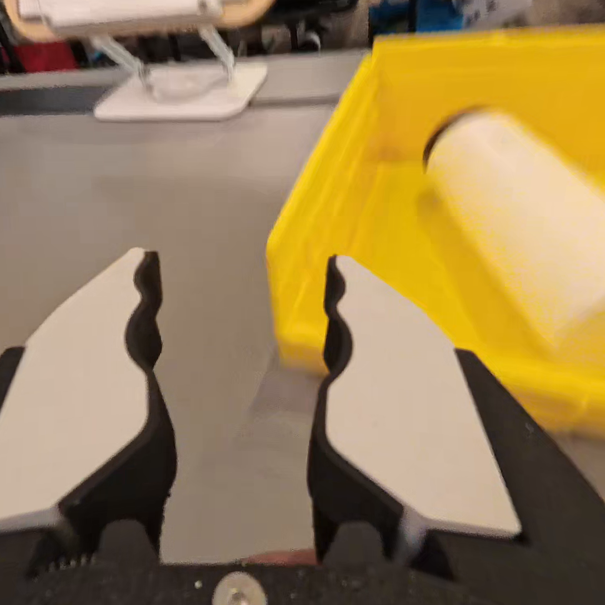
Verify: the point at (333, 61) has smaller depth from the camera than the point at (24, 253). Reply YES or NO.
NO
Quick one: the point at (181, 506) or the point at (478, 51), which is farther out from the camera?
point at (478, 51)
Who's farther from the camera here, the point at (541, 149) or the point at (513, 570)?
point at (541, 149)
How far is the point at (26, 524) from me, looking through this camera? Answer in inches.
2.2
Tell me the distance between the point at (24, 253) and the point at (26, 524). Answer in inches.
16.2
